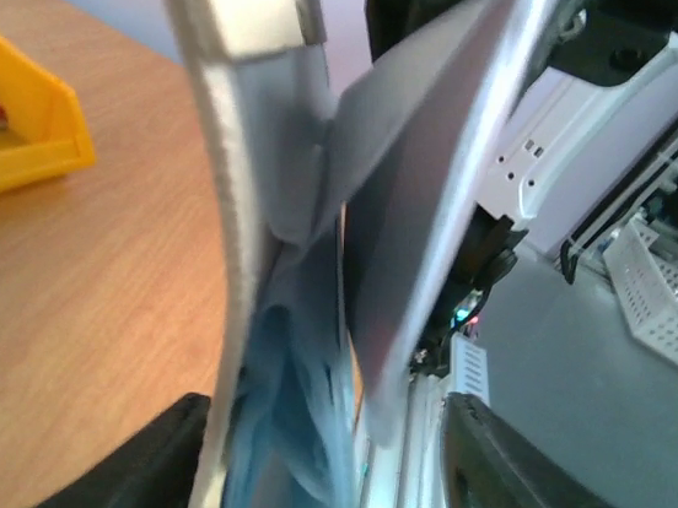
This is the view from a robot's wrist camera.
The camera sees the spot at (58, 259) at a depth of 37.6 cm.
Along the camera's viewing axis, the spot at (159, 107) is 61.2 cm out.
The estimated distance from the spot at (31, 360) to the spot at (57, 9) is 60.6 cm.
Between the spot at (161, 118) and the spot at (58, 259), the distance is 28.1 cm.
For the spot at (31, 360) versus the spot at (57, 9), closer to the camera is the spot at (31, 360).
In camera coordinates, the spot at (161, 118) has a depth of 59.6 cm.
